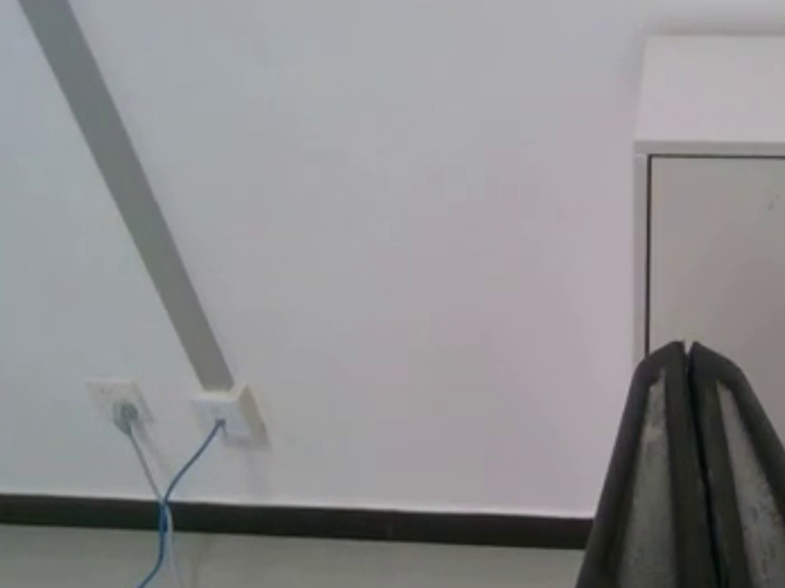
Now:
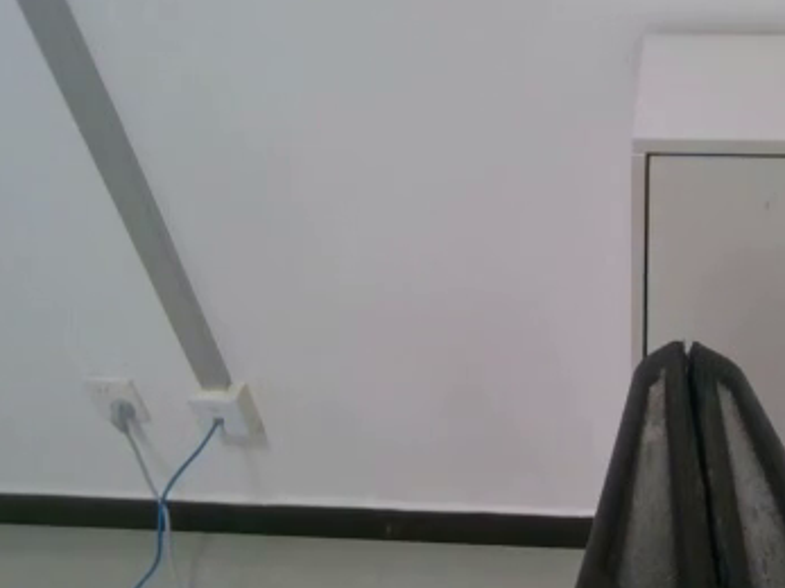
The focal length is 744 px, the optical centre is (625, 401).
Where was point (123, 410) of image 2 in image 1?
[125, 411]
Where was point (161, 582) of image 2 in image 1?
[163, 583]
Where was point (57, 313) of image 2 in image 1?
[60, 314]
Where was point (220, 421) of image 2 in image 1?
[222, 422]
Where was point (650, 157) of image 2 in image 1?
[652, 158]
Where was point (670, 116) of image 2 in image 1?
[672, 118]
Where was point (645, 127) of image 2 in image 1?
[647, 129]
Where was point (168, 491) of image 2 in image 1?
[170, 492]
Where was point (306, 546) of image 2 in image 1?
[308, 547]
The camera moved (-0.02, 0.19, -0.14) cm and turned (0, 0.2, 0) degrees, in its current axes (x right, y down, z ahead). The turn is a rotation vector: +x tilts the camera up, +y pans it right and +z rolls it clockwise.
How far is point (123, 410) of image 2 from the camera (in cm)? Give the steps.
Match in image 1: (125, 411)
Lens distortion: small
With the camera's turn undone = (125, 411) rotated by (0, -0.2, 0) degrees = (121, 411)
Shift in x = 121 - 123 = -2 px, too small to triangulate
Estimated depth ~ 115.6 cm
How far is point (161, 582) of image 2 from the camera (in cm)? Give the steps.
Match in image 1: (163, 583)
Lens distortion: small
With the camera's turn undone = (163, 583) rotated by (0, -0.2, 0) degrees = (159, 583)
Shift in x = 159 - 161 = -2 px, too small to triangulate
Estimated depth ~ 126.8 cm
